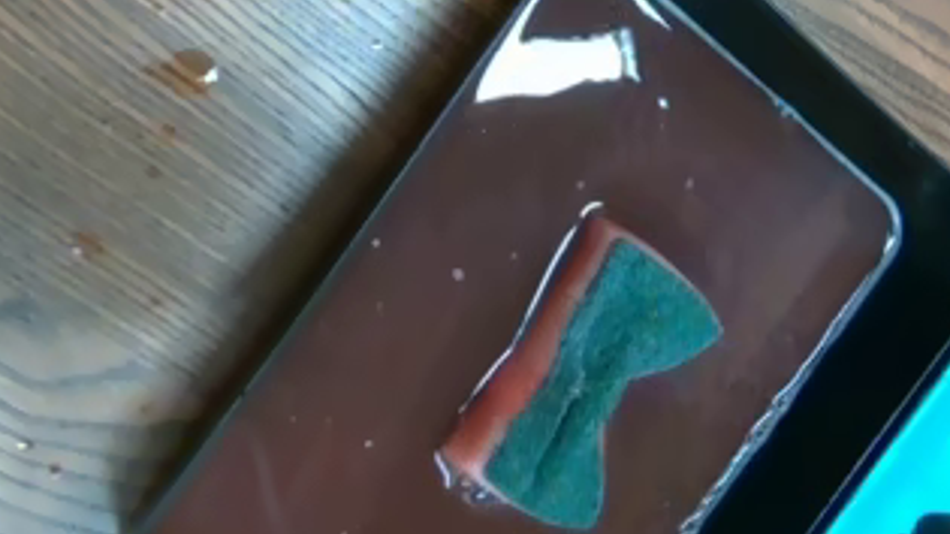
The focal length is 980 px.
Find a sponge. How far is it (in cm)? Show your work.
Position in the image: (619, 324)
Opposite edges: (508, 502), (662, 260)
Size in the image = √((662 − 508)² + (502 − 260)²) = 287 px
Physical size ≈ 9.1 cm
Depth = focal length × physical size / size in the image = 980 × 9.1 / 287 = 31.1 cm
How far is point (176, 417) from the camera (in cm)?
30.8
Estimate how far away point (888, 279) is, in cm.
35.3
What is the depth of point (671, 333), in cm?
30.9
